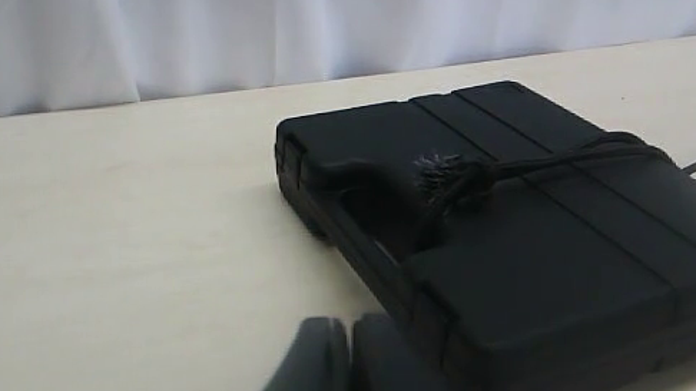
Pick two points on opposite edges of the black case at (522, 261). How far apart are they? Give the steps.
Physical size: about 28.8 cm
Edge pixels: (280, 126), (691, 356)
Size in the image = sqrt((691 - 280)^2 + (356 - 126)^2) = 471 px
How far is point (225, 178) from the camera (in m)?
0.54
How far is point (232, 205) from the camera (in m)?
0.51
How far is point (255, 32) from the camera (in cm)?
65.1
